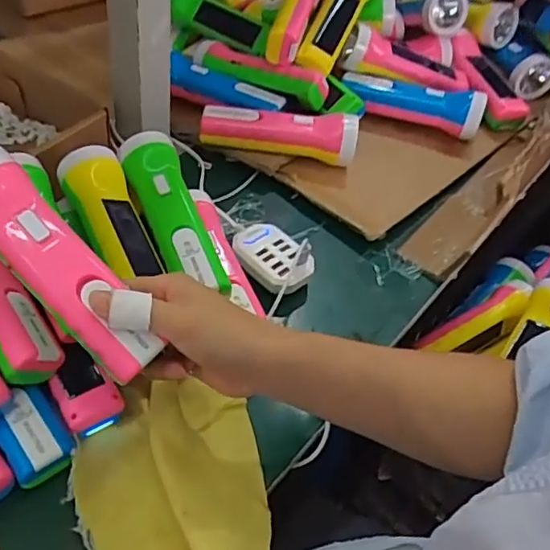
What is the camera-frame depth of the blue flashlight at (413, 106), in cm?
66.8
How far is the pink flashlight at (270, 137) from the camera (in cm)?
61.6
